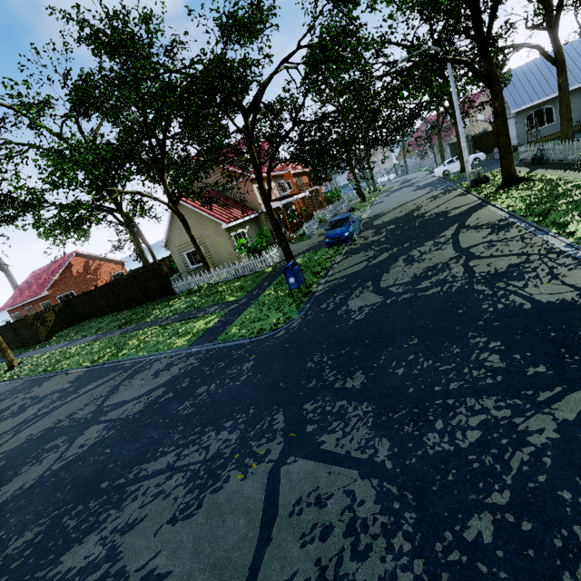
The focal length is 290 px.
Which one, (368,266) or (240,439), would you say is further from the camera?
(368,266)

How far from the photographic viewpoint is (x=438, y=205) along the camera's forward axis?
17.4 m

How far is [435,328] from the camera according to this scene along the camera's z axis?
19.1ft

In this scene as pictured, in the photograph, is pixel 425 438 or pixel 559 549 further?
pixel 425 438

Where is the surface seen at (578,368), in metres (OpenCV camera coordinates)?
(3.78, 1.02, 3.81)

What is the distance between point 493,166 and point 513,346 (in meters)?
25.1

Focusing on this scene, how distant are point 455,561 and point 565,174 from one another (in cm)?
1652

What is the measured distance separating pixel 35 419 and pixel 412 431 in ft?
36.7

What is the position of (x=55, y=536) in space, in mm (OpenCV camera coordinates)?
(-3563, 3742, 4410)

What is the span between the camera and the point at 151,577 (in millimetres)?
3328

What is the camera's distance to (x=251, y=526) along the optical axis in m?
3.46

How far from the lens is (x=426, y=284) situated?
7.86 metres

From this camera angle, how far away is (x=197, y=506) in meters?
3.99

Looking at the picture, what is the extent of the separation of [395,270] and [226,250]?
15368 mm

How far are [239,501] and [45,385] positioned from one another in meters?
13.1

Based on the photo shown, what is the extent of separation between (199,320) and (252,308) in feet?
9.34

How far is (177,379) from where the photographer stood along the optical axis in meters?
8.03

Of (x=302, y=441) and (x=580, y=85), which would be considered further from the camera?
(x=580, y=85)

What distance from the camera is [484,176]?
57.9 ft

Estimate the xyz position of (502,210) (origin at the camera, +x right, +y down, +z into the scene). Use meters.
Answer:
(8.56, -3.25, 11.73)

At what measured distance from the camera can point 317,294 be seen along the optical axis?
1043 cm

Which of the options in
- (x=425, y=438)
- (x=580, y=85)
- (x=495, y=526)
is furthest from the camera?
(x=580, y=85)

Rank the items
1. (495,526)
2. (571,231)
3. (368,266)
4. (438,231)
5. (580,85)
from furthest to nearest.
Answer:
(580,85) → (438,231) → (368,266) → (571,231) → (495,526)
